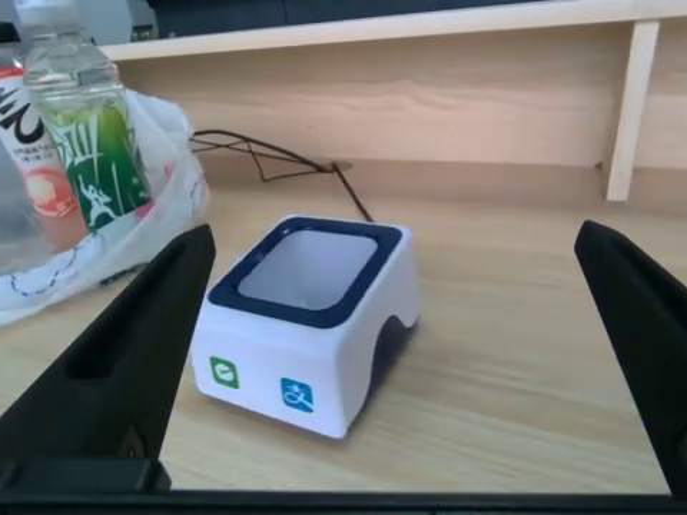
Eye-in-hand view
If I'm looking through this camera, how far away is pixel x=410, y=252 (cm)? Number only. 28.5
Pixel x=568, y=63 and pixel x=281, y=328: which is further from the camera? pixel x=568, y=63
Give me the range from the camera to pixel x=181, y=156. (Unit: cm) Number only. 47.9
